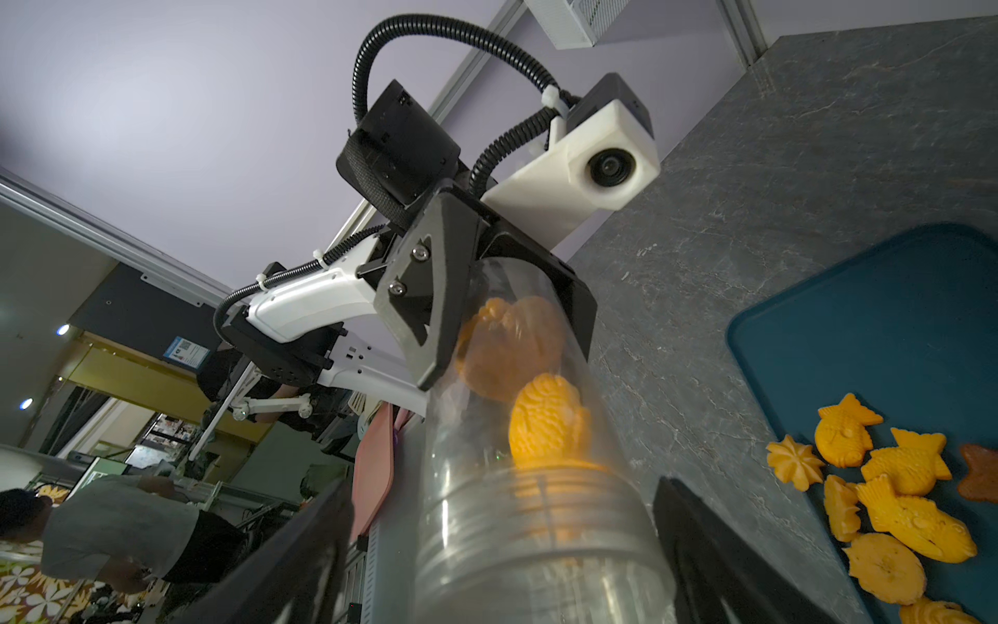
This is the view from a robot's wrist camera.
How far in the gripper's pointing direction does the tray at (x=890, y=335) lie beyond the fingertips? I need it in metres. around 0.219 metres
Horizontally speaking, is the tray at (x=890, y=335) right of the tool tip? yes
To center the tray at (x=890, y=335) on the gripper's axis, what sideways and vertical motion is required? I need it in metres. right 0.360 metres, down 0.083 metres
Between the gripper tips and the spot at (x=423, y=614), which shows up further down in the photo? the spot at (x=423, y=614)
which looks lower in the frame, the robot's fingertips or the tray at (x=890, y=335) the robot's fingertips
